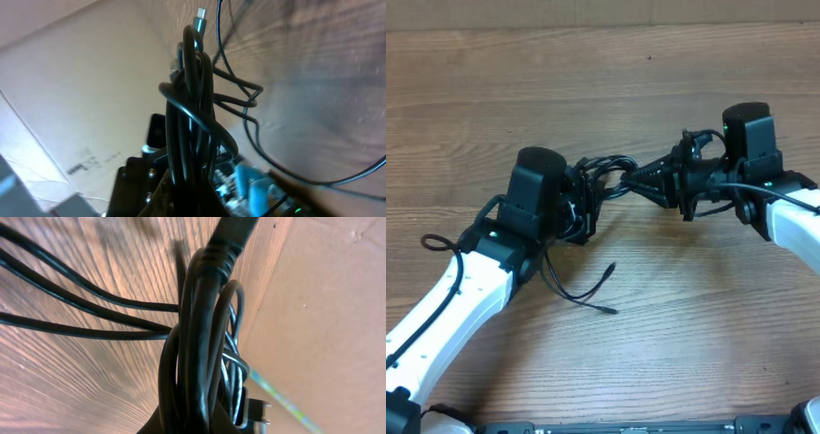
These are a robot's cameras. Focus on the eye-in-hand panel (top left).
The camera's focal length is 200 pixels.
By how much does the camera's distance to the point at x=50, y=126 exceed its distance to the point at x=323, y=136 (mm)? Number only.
552
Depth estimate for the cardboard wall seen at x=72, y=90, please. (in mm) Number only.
807
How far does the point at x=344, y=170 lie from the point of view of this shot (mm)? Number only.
253
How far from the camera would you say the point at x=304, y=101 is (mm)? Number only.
247
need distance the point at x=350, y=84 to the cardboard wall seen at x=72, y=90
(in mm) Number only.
901
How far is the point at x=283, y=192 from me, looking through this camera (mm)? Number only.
475
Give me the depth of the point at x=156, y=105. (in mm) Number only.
896
